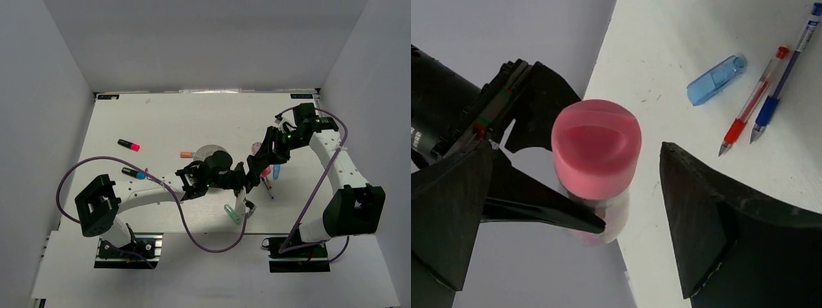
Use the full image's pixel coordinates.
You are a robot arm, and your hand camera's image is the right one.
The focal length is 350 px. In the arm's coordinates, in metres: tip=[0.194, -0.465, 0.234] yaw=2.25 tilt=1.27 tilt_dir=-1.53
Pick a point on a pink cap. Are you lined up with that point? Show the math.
Pink cap: pixel (596, 146)
Spot straight below the gripper: (582, 148)
Error right in the image ≈ 0.001 m
Error up in the image ≈ 0.001 m
Image right, in the arm's axes = (cos(yaw), sin(yaw)) = (cos(2.25), sin(2.25)) = (-0.628, 0.778)
Image up, in the arm's axes = (-sin(yaw), cos(yaw)) = (-0.778, -0.628)
Move = error right × image right + error up × image up = 0.001 × (-0.628, 0.778) + 0.001 × (-0.778, -0.628) = (-0.001, 0.000) m
Target = tip + move = (0.194, -0.465) + (-0.001, 0.000) = (0.193, -0.465) m
Length of the move = √((-0.001)² + 0.000²) = 0.001 m
Lined up (within 0.02 m)? 0.001 < 0.02, so yes
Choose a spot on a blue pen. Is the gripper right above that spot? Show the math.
Blue pen: pixel (788, 70)
Spot straight below the gripper: (582, 148)
Error right in the image ≈ -0.078 m, after correcting for the viewing angle (in raw pixels, the point is right of the landing spot)
Error up in the image ≈ 0.009 m
Image right, in the arm's axes = (cos(yaw), sin(yaw)) = (cos(2.25), sin(2.25)) = (-0.628, 0.778)
Image up, in the arm's axes = (-sin(yaw), cos(yaw)) = (-0.778, -0.628)
Move = error right × image right + error up × image up = -0.078 × (-0.628, 0.778) + 0.009 × (-0.778, -0.628) = (0.042, -0.066) m
Target = tip + move = (0.194, -0.465) + (0.042, -0.066) = (0.236, -0.531) m
Length of the move = √(0.042² + (-0.066)²) = 0.078 m
Lined up (within 0.02 m)? 0.078 ≥ 0.02, so no
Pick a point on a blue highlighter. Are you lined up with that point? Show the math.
Blue highlighter: pixel (714, 77)
Spot straight below the gripper: (582, 148)
Error right in the image ≈ -0.156 m, after correcting for the viewing angle (in raw pixels, the point is right of the landing spot)
Error up in the image ≈ -0.010 m, after correcting for the viewing angle (in raw pixels, the point is above the landing spot)
Image right, in the arm's axes = (cos(yaw), sin(yaw)) = (cos(2.25), sin(2.25)) = (-0.628, 0.778)
Image up, in the arm's axes = (-sin(yaw), cos(yaw)) = (-0.778, -0.628)
Move = error right × image right + error up × image up = -0.156 × (-0.628, 0.778) + (-0.010) × (-0.778, -0.628) = (0.106, -0.115) m
Target = tip + move = (0.194, -0.465) + (0.106, -0.115) = (0.300, -0.580) m
Length of the move = √(0.106² + (-0.115)²) = 0.156 m
Lined up (within 0.02 m)? 0.156 ≥ 0.02, so no
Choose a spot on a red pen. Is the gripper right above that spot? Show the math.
Red pen: pixel (755, 96)
Spot straight below the gripper: (582, 148)
Error right in the image ≈ -0.109 m, after correcting for the viewing angle (in raw pixels, the point is right of the landing spot)
Error up in the image ≈ -0.020 m, after correcting for the viewing angle (in raw pixels, the point is above the landing spot)
Image right, in the arm's axes = (cos(yaw), sin(yaw)) = (cos(2.25), sin(2.25)) = (-0.628, 0.778)
Image up, in the arm's axes = (-sin(yaw), cos(yaw)) = (-0.778, -0.628)
Move = error right × image right + error up × image up = -0.109 × (-0.628, 0.778) + (-0.020) × (-0.778, -0.628) = (0.084, -0.072) m
Target = tip + move = (0.194, -0.465) + (0.084, -0.072) = (0.278, -0.537) m
Length of the move = √(0.084² + (-0.072)²) = 0.111 m
Lined up (within 0.02 m)? 0.111 ≥ 0.02, so no
